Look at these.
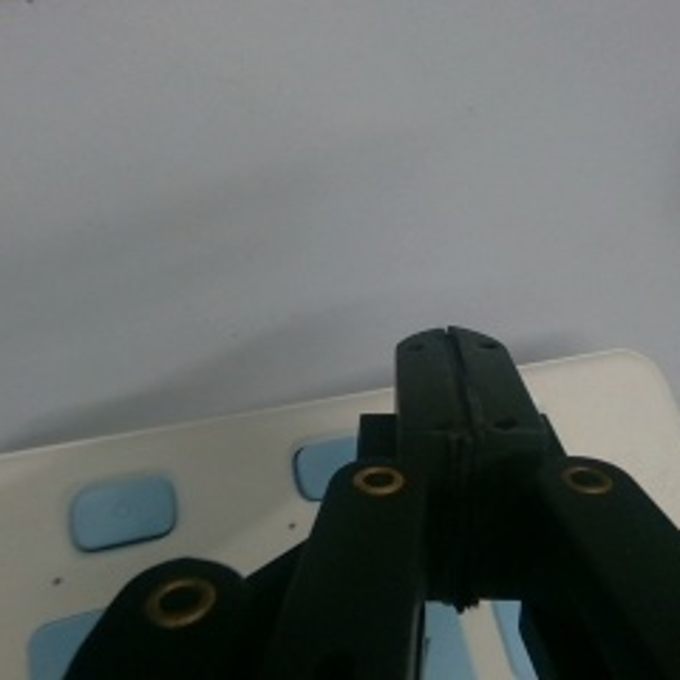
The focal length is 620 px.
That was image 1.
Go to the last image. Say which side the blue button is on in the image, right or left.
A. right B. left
B
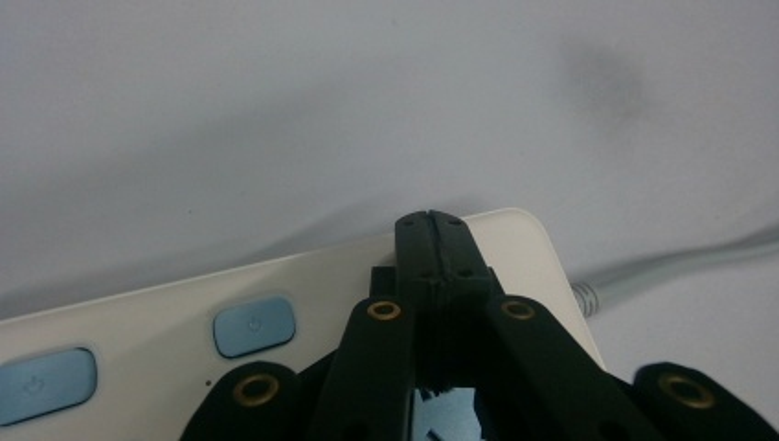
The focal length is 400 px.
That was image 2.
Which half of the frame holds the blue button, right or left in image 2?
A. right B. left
B
